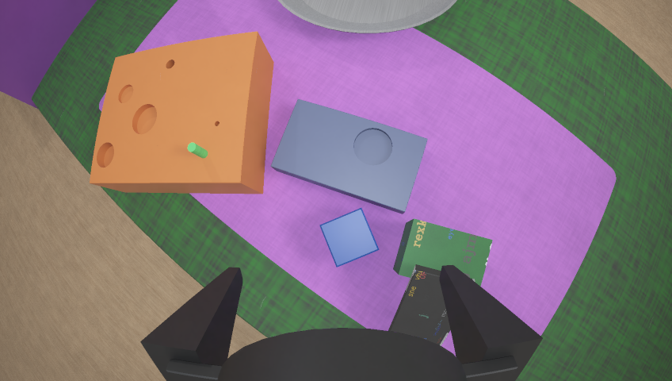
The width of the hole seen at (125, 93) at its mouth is 21mm.
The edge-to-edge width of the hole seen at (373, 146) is 34mm.
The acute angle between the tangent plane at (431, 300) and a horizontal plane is 32°.
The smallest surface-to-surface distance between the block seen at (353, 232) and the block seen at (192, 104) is 67mm.
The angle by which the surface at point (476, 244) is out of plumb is 90°.
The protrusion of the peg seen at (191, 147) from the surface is 21mm.
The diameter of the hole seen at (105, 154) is 26mm.
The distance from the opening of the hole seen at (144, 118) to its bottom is 8mm.
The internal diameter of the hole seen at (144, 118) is 30mm.
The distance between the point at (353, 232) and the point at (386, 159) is 73mm.
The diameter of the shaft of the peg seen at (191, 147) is 8mm.
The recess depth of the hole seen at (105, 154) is 11mm.
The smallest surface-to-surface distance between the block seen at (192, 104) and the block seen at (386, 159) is 12mm.
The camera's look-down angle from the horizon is 80°.
